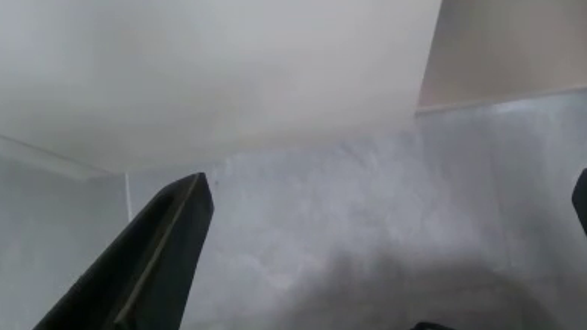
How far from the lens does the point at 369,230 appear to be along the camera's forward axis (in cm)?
69.1

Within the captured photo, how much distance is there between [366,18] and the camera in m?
0.335

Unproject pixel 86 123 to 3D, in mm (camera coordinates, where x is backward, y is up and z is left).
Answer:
(-478, 36, 185)

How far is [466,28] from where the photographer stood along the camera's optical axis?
2.025ft

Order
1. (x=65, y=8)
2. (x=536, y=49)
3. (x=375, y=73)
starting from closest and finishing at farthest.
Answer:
(x=65, y=8)
(x=375, y=73)
(x=536, y=49)

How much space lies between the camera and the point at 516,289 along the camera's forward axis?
0.647 metres

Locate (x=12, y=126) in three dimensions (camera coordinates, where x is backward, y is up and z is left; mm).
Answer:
(-463, 32, 240)

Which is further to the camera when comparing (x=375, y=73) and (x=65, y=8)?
(x=375, y=73)

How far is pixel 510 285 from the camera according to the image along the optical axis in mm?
649

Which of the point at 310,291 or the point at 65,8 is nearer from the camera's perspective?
the point at 65,8

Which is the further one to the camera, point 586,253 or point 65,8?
point 586,253

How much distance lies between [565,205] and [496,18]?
11.06 inches

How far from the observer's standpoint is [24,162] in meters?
0.561

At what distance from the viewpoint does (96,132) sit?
505 millimetres

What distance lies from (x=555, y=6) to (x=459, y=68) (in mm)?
148

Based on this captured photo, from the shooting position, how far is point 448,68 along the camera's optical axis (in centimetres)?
61.4

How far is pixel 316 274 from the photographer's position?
2.266 ft

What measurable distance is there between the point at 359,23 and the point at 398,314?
45.8 centimetres

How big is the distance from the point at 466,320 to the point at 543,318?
10.9 cm

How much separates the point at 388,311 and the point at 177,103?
0.407 m

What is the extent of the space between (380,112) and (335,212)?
0.208m

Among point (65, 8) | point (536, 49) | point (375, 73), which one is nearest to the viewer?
point (65, 8)

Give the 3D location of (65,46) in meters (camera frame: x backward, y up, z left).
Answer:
(-0.334, 0.073, 0.140)
